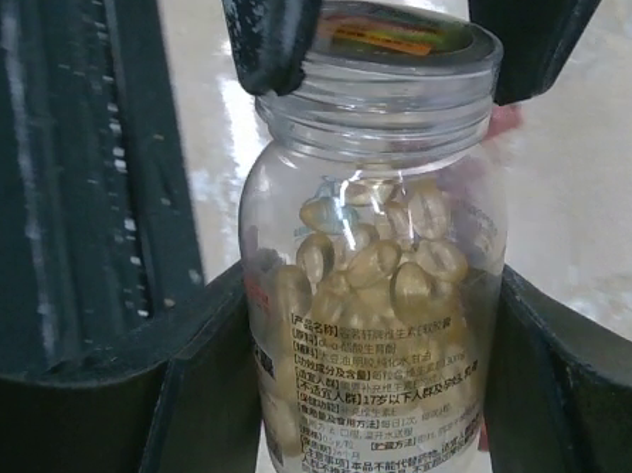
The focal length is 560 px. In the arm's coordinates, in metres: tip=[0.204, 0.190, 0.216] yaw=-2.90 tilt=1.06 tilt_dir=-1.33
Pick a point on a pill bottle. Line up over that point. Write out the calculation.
Pill bottle: pixel (373, 210)
Going straight down, the gripper lands at: (374, 261)
Error right in the image ≈ 0.001 m
Error up in the image ≈ 0.004 m
Image right, in the arm's axes = (cos(yaw), sin(yaw)) = (cos(-2.90), sin(-2.90)) = (-0.971, -0.239)
Image up, in the arm's axes = (-sin(yaw), cos(yaw)) = (0.239, -0.971)
Move = error right · image right + error up · image up = 0.001 · (-0.971, -0.239) + 0.004 · (0.239, -0.971) = (0.000, -0.004) m
Goal = tip + move = (0.204, 0.190) + (0.000, -0.004) = (0.204, 0.186) m
Distance to move = √(0.000² + (-0.004)²) = 0.004 m
Lined up to begin with (within 0.02 m)? 0.004 < 0.02, so yes
